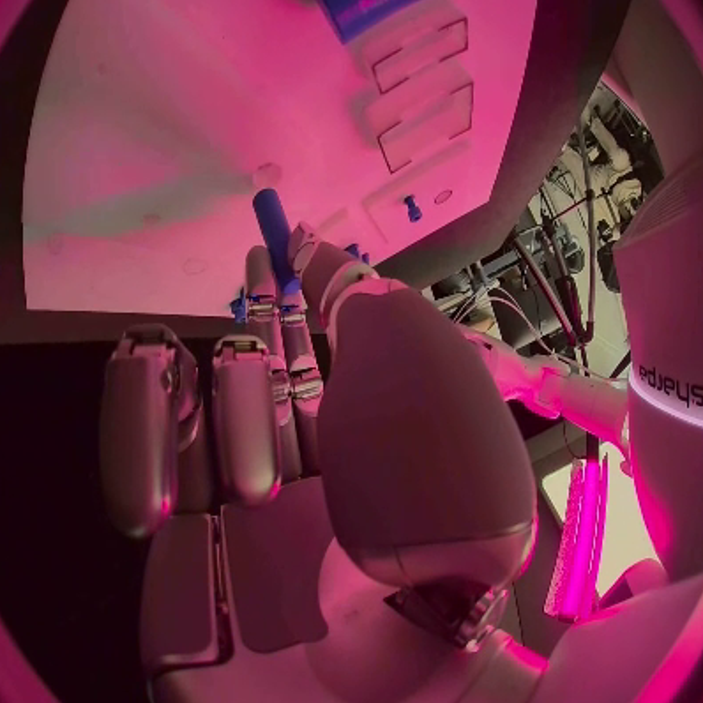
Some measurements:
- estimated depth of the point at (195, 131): 0.08 metres
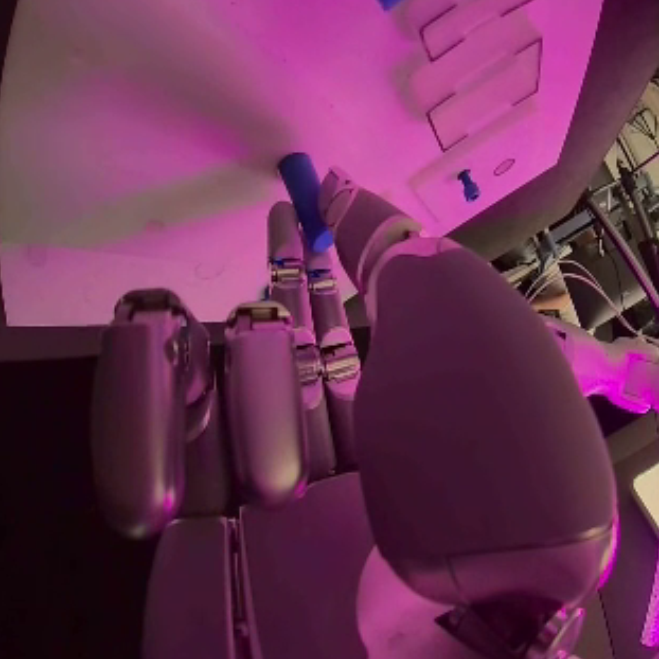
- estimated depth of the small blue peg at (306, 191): 0.13 metres
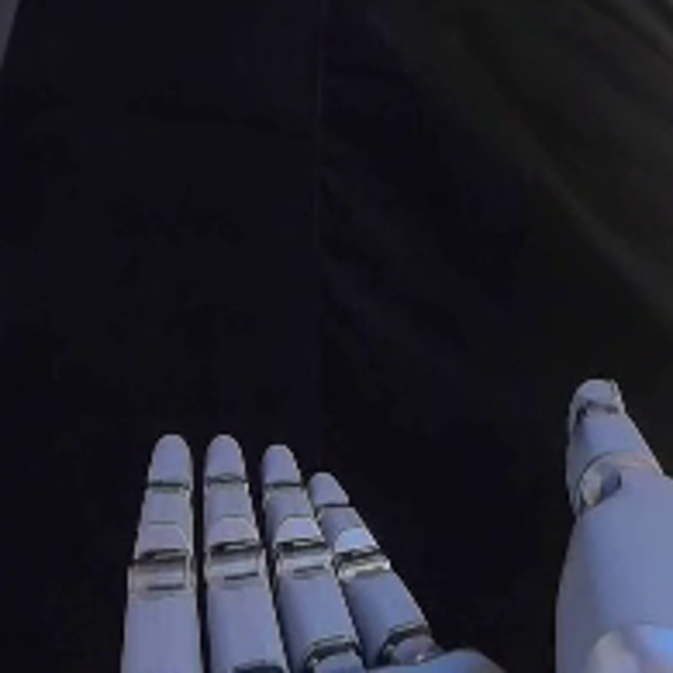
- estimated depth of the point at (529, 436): 0.69 metres
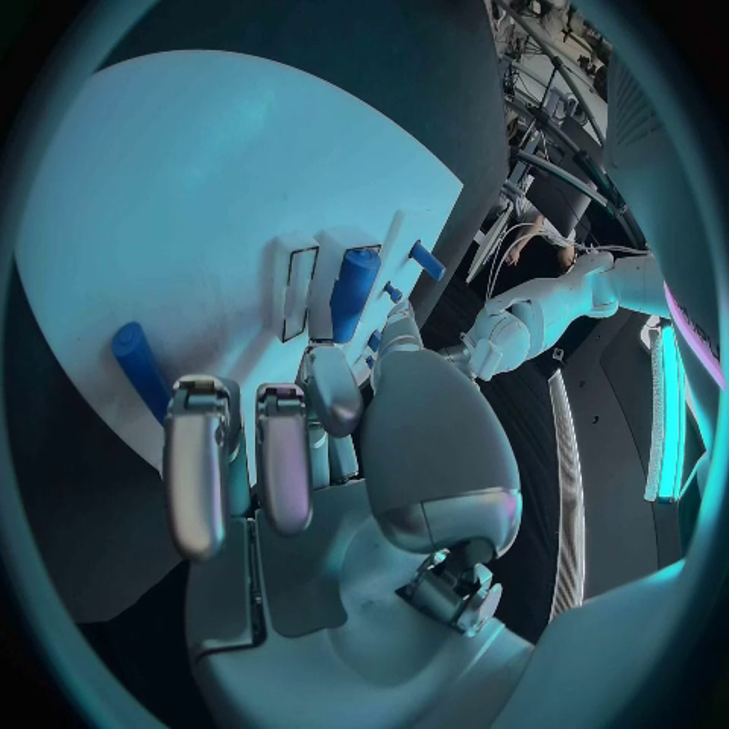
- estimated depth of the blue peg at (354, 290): 0.13 metres
